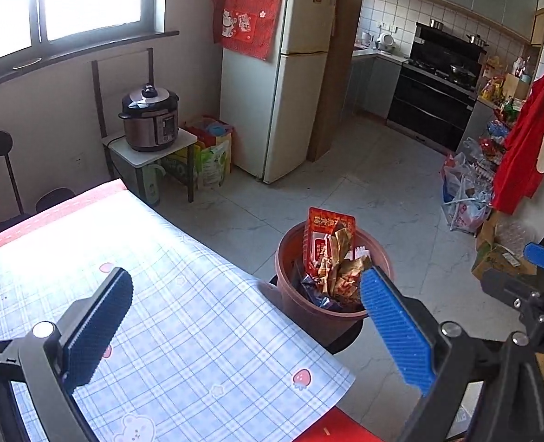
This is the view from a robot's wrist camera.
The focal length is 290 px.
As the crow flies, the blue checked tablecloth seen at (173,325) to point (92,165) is 1.34 metres.
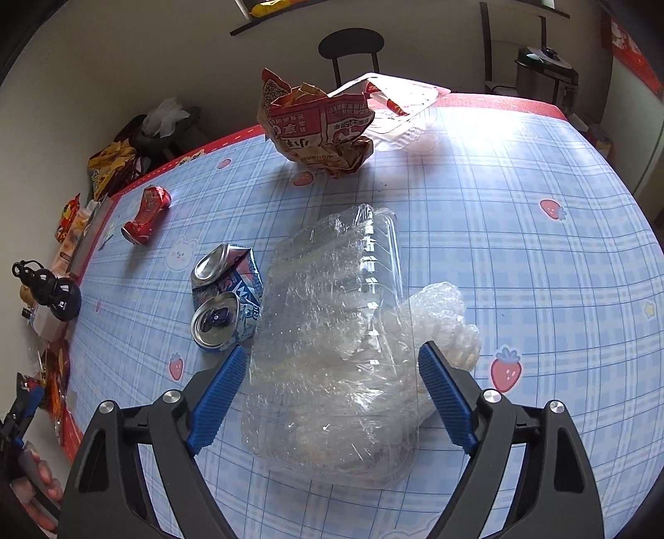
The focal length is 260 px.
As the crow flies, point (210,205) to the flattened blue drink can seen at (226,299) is 0.18 metres.
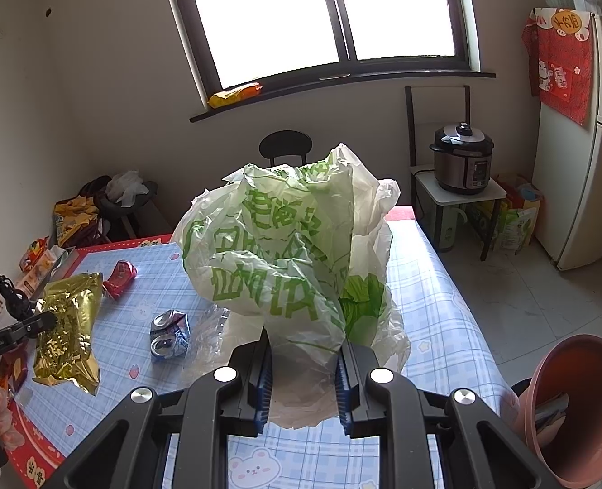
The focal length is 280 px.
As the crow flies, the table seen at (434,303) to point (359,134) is 1.11 metres.
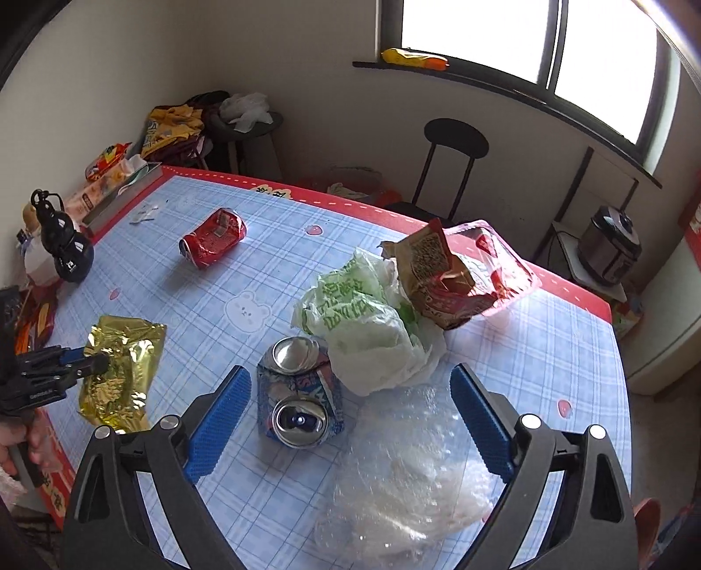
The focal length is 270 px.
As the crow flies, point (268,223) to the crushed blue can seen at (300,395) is 0.30 metres.
